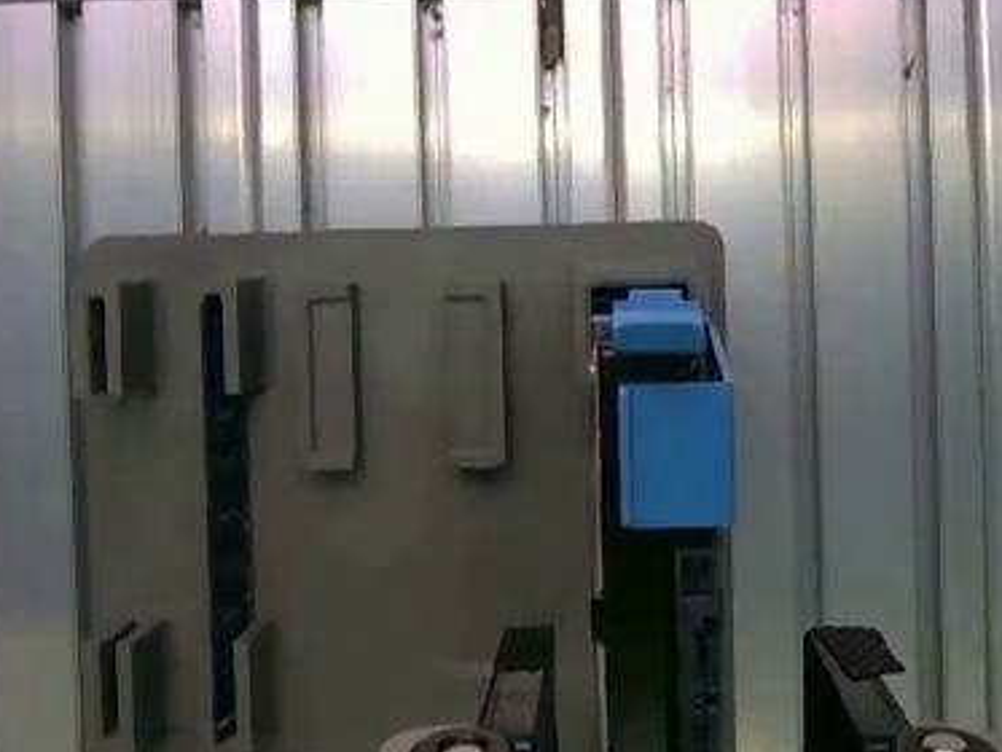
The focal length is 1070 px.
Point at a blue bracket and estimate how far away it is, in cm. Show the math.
Pixel: (675, 425)
Edge pixels: (665, 291), (681, 527)
Apparent span = sqrt((681 - 665)^2 + (527 - 291)^2) = 237 px
Real span ≈ 4.3 cm
Depth = focal length * real span / apparent span = 1070 * 4.3 / 237 = 19.4 cm
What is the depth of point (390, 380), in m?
0.341
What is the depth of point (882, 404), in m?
0.353
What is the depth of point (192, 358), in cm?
34.1
